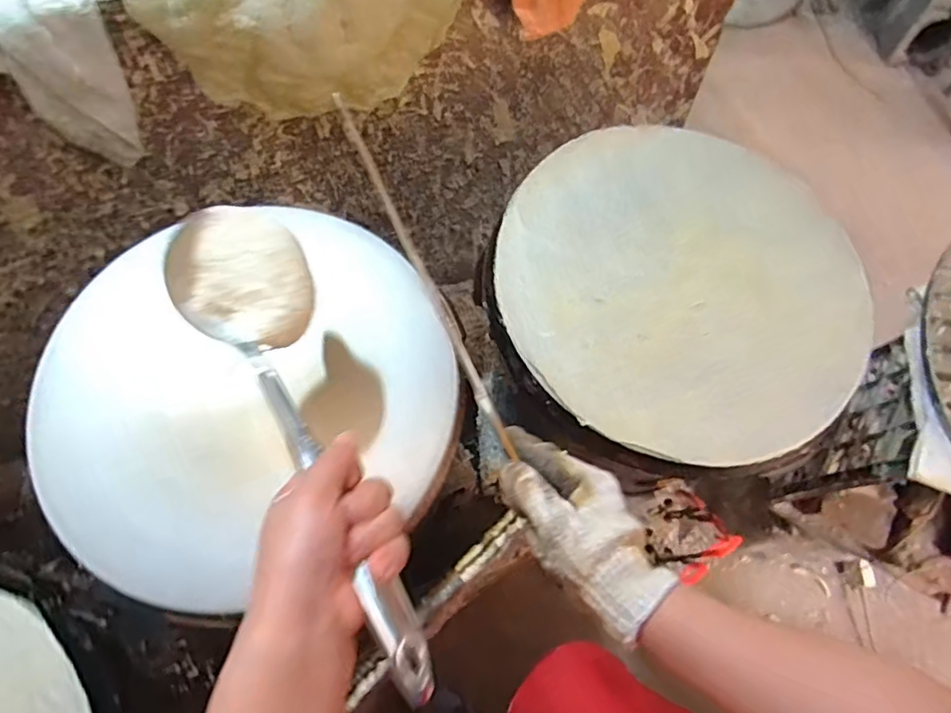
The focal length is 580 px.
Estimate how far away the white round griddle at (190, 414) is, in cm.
53.6
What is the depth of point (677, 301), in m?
0.586
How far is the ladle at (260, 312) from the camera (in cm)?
36.3
